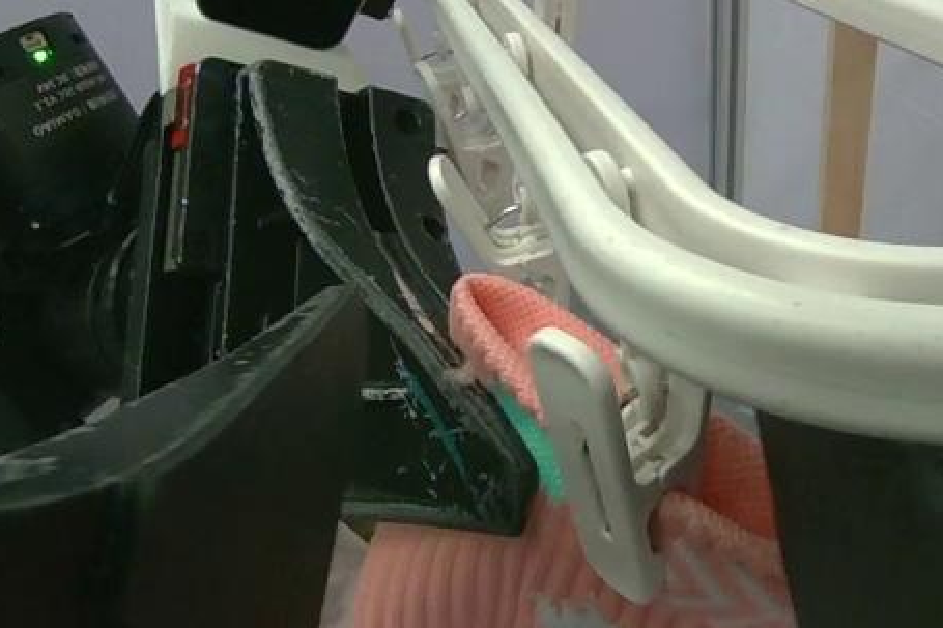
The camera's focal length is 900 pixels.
Hooking the clip at (626, 446) and towing it leftward across the picture would take it which way, toward the centre or away from the centre?
a: toward the centre b: away from the centre
a
Which side edge, right or left, could the clip at (626, 446) reach only after the longer sideways trip?
a: left b: right
a
